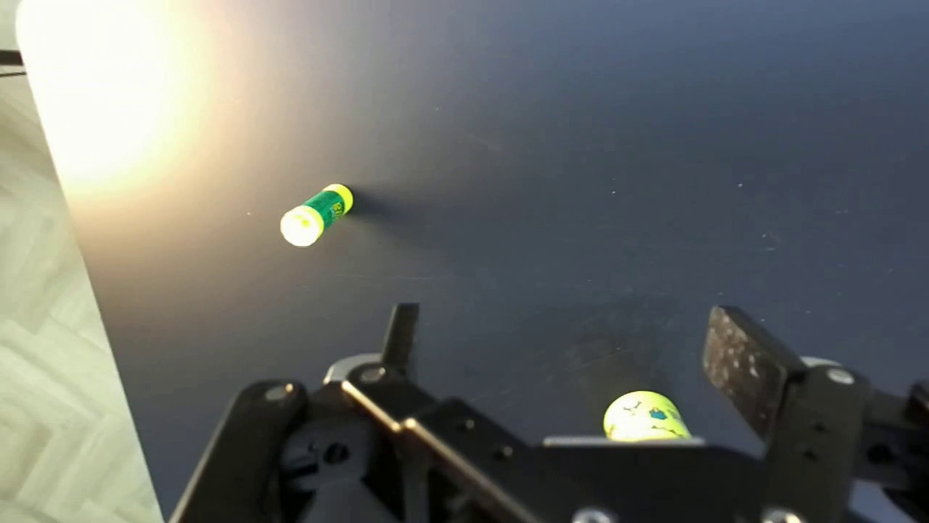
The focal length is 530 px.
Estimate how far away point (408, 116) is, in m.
0.521
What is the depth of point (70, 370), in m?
1.549
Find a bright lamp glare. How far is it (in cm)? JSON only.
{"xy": [101, 87], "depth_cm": 52.8}
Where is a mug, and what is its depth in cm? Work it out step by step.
Position in the image: (645, 417)
Endpoints: (603, 418), (679, 414)
Span in pixels = √((679 − 603)² + (418 − 414)²) = 76 px
Actual span ≈ 8.1 cm
Distance = focal length × actual span / span in pixels = 530 × 8.1 / 76 = 56.5 cm
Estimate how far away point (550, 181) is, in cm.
53.4
